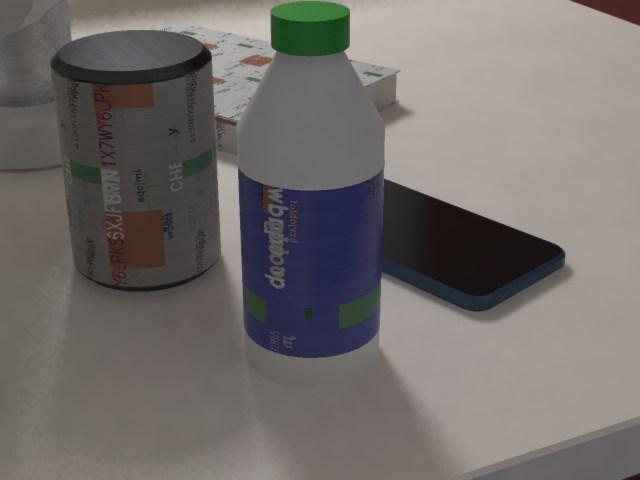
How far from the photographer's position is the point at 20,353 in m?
0.469

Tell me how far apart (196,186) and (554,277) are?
18.0 cm

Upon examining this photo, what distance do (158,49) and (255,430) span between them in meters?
0.187

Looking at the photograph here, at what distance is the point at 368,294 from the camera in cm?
43.8

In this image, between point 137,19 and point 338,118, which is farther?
point 137,19

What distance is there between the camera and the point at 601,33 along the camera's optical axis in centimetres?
91.8

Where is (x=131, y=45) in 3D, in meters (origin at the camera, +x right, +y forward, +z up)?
(-0.088, 0.504, 0.091)

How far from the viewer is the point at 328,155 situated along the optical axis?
1.310 ft

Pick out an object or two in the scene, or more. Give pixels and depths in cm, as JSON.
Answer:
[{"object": "can", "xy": [138, 157], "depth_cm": 48.3}]

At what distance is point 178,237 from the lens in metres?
0.508

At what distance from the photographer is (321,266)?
420mm

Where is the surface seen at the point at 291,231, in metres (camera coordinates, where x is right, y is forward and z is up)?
(-0.011, 0.414, 0.003)

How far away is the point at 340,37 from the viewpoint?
398mm

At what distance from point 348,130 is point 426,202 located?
19.5cm

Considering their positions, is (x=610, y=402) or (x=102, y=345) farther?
(x=102, y=345)

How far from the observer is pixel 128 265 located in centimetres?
50.7

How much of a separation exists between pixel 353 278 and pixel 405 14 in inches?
23.35
